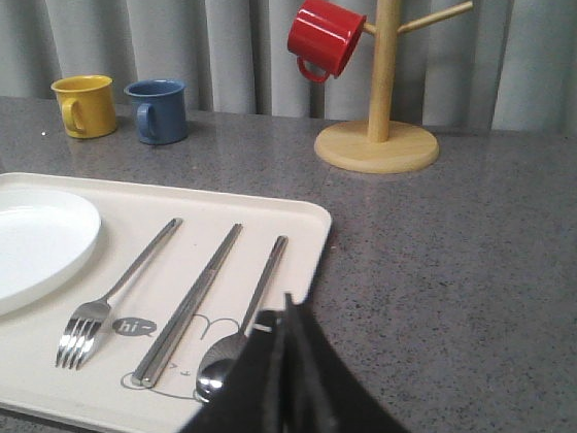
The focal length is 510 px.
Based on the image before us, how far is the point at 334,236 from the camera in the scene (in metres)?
0.456

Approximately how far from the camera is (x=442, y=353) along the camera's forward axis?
33.3 centimetres

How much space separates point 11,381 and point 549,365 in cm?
33.3

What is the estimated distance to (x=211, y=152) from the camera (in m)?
0.631

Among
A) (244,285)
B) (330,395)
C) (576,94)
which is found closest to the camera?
(330,395)

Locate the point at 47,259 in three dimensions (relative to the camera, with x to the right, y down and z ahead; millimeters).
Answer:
(-200, 35, 421)

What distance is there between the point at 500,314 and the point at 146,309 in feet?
0.827

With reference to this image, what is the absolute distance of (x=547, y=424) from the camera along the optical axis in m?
0.286

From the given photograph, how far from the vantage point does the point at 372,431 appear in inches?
2.71

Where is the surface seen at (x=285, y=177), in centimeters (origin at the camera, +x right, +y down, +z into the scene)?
(-0.3, -4.3, 56.4)

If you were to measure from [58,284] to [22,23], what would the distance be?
0.597 metres

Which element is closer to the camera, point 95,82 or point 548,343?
point 548,343

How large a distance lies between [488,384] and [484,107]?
1.555ft

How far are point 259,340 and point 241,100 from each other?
68.6 centimetres

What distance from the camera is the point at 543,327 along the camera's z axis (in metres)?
0.353

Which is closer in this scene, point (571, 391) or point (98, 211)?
point (571, 391)

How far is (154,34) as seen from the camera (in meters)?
0.734

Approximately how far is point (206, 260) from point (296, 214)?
10.3 centimetres

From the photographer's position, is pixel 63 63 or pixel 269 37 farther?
pixel 63 63

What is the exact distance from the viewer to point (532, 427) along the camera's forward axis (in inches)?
11.22

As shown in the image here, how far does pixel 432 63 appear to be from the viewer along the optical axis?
0.671m

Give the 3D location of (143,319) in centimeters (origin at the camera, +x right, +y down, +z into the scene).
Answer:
(-10.3, 7.3, 36.1)

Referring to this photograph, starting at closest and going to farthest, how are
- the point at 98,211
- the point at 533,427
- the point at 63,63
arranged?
1. the point at 533,427
2. the point at 98,211
3. the point at 63,63
